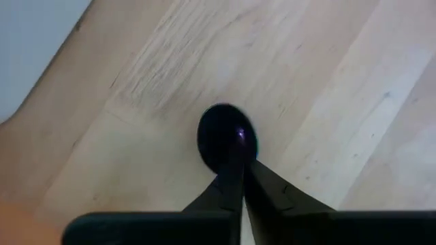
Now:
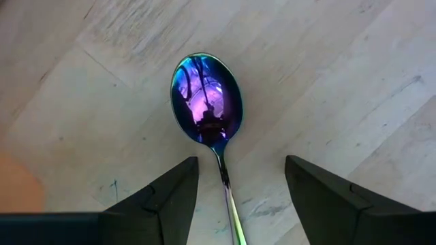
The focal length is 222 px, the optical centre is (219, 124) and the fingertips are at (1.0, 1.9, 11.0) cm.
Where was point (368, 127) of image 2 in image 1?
[360, 139]
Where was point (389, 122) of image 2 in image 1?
[375, 132]
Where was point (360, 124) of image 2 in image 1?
[353, 138]
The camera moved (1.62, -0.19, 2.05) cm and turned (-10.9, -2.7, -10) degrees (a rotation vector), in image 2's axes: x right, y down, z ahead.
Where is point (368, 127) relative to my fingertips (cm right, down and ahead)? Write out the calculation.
Same point in image 1: (360, 139)
Lens distortion: small
With the camera's turn undone = (360, 139) rotated by (10.9, 2.7, 10) degrees = (373, 123)
Disparity in x = 373 - 368 = 5 px, too small to triangulate
Depth by eye ≈ 9.0 cm
Right of the camera = (x - centre x) × depth / focal length = (368 - 219) × 9.0 / 222 = 6.0 cm
Down from the camera = (y - centre y) × depth / focal length = (127 - 124) × 9.0 / 222 = 0.1 cm
From the fingertips = (right, down, depth) - fingertips = (6.0, 0.1, 9.0) - (1.0, 1.9, 11.0) = (5.0, -1.8, -2.0) cm
Between the fingers? no
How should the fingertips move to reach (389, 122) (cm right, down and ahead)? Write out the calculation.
Same point in image 1: (375, 132)
Lens distortion: small
With the camera's turn undone = (375, 132) rotated by (10.9, 2.7, 10) degrees = (391, 118)
Disparity in y = 118 - 122 = -4 px, too small to triangulate
Depth by eye ≈ 9.0 cm
Right of the camera = (x - centre x) × depth / focal length = (389 - 219) × 9.0 / 222 = 6.9 cm
Down from the camera = (y - centre y) × depth / focal length = (122 - 124) × 9.0 / 222 = -0.1 cm
From the fingertips = (right, down, depth) - fingertips = (6.9, -0.1, 9.0) - (1.0, 1.9, 11.0) = (5.9, -2.0, -2.0) cm
Between the fingers? no
